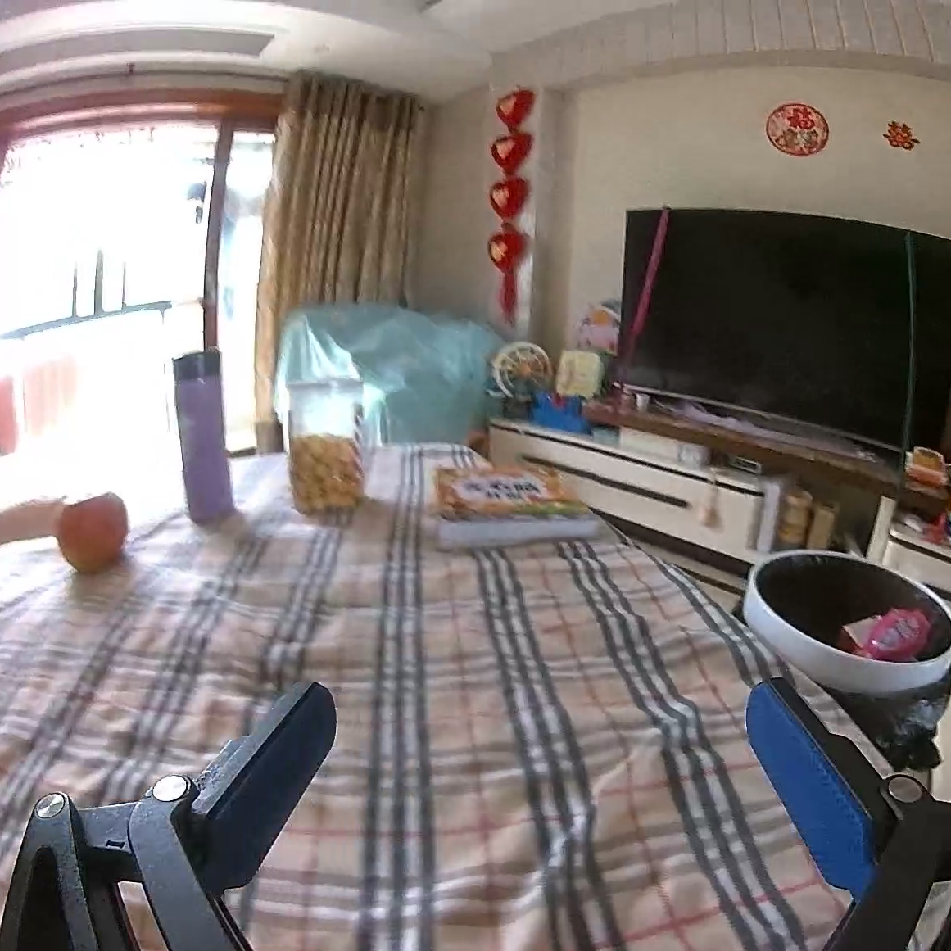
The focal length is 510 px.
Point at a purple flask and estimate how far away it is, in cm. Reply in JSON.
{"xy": [198, 386], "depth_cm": 45.7}
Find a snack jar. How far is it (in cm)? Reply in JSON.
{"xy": [325, 412], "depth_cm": 52.0}
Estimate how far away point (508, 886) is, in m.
0.17
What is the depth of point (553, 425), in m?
1.97
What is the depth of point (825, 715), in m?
0.27
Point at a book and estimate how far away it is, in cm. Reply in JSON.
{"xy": [485, 504], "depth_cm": 52.0}
